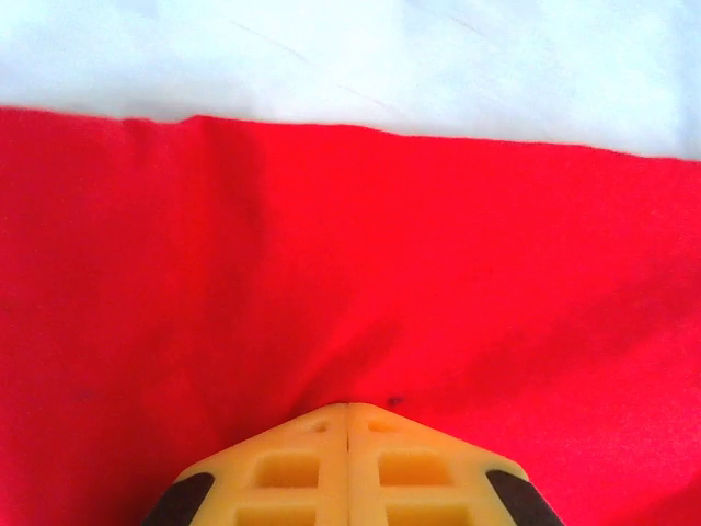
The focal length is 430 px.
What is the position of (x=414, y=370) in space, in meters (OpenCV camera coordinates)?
(0.015, 0.022, 0.091)

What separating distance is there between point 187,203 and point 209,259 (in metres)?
0.011

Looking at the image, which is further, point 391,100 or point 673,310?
point 673,310

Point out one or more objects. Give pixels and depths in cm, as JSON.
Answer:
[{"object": "red cloth", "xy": [351, 253], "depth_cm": 8.6}]

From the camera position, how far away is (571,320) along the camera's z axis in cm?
10.0

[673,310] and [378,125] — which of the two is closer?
[378,125]

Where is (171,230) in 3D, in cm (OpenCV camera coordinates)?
(-3.1, -0.6, 7.8)

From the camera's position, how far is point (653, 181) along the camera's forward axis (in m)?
0.102

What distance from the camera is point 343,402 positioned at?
0.089 metres

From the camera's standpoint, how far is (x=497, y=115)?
91mm

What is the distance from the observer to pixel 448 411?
3.69 inches

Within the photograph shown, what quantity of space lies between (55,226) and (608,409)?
0.123 meters

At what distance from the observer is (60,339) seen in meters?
0.073

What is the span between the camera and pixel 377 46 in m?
0.079

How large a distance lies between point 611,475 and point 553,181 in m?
0.073

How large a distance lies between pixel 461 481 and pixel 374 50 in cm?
7.4

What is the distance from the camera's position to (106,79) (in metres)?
0.067
